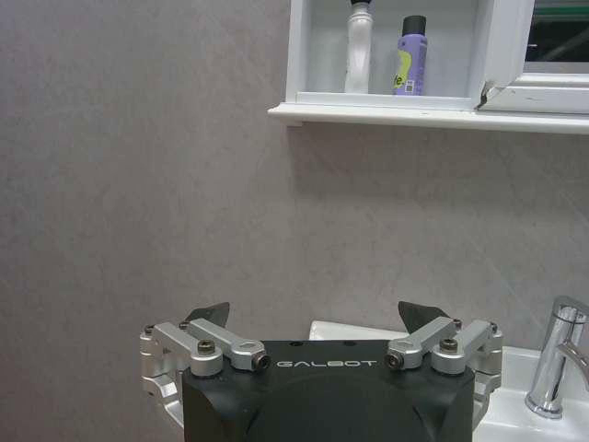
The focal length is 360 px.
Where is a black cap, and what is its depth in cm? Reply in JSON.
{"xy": [414, 23], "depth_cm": 53.2}
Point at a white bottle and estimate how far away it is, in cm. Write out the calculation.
Pixel: (361, 18)
Edge pixels: (347, 46), (369, 47)
Apparent size = sqrt((369 - 347)^2 + (47 - 46)^2) = 22 px
Real size ≈ 3.4 cm
Depth = focal length * real size / apparent size = 360 * 3.4 / 22 = 55.6 cm
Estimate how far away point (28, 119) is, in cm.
73.2
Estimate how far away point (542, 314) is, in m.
0.62
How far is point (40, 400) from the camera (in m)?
0.85
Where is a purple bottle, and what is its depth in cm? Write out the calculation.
Pixel: (408, 83)
Edge pixels: (398, 54), (425, 57)
Apparent size = sqrt((425 - 398)^2 + (57 - 54)^2) = 27 px
Real size ≈ 4.0 cm
Depth = focal length * real size / apparent size = 360 * 4.0 / 27 = 53.3 cm
